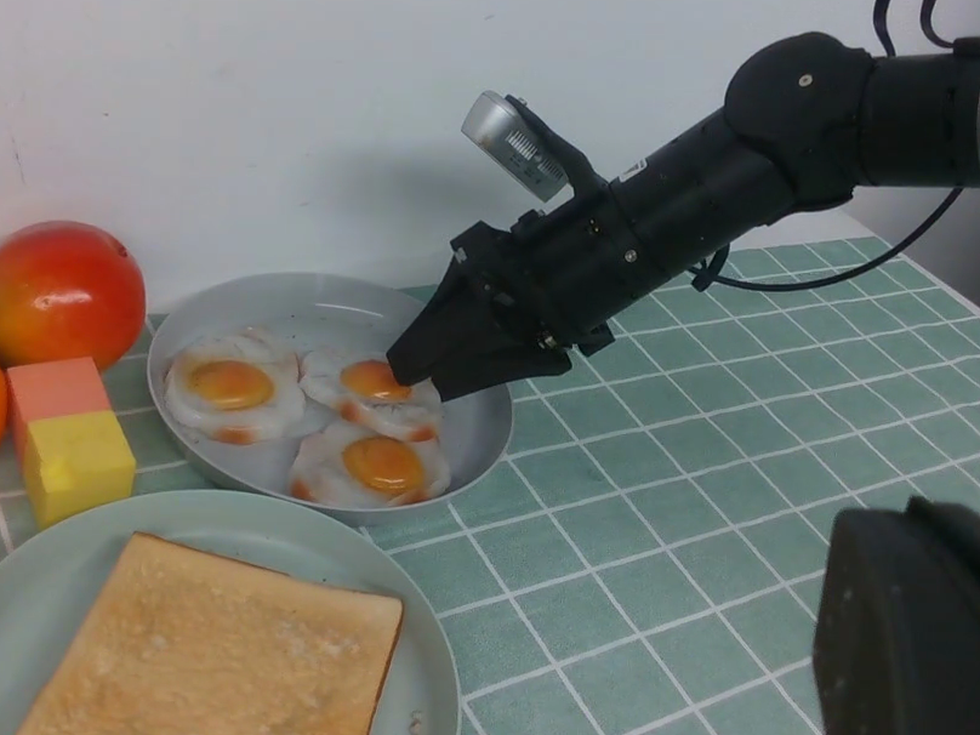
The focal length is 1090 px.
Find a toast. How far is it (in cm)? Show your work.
Location: (224, 651)
Opposite edges: (77, 635), (398, 635)
Span in pixels = 398 - 77 = 321 px
Physical span ≈ 12.1 cm
Depth = focal length × physical span / span in pixels = 1090 × 12.1 / 321 = 41.1 cm
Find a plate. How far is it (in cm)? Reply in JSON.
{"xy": [20, 615], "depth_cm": 42.2}
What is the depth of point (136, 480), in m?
0.50
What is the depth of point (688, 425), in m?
0.65
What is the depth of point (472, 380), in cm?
54.5
